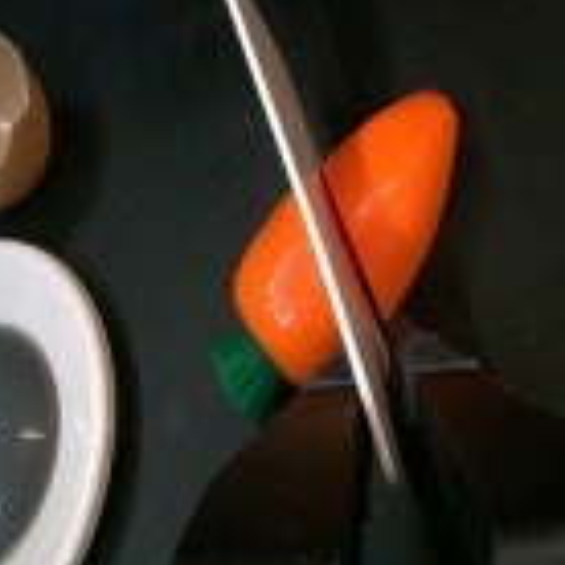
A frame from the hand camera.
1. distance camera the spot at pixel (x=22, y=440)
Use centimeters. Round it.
20 centimeters
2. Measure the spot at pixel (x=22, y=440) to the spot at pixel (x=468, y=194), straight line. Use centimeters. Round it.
14 centimeters
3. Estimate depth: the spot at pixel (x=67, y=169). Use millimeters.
235 millimeters
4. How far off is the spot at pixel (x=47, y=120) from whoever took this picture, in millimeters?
232 millimeters
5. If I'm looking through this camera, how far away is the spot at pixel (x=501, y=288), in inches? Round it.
7 inches
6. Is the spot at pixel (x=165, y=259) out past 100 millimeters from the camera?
yes
